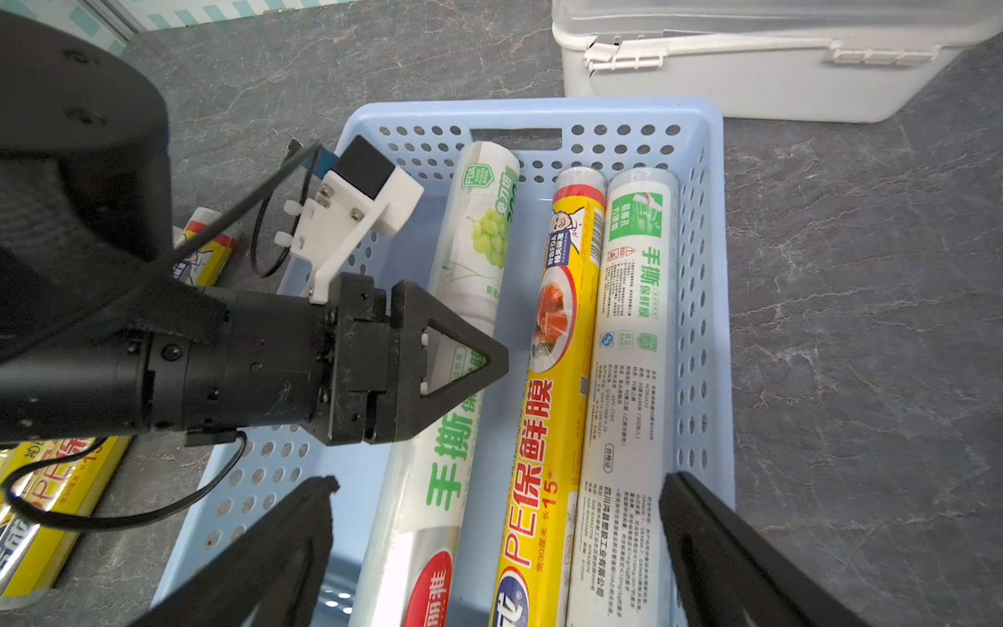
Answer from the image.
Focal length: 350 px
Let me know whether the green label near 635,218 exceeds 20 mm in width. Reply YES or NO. YES.
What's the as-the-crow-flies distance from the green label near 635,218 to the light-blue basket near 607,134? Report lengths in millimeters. 58 mm.
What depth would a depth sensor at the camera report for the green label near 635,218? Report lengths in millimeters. 232 mm.
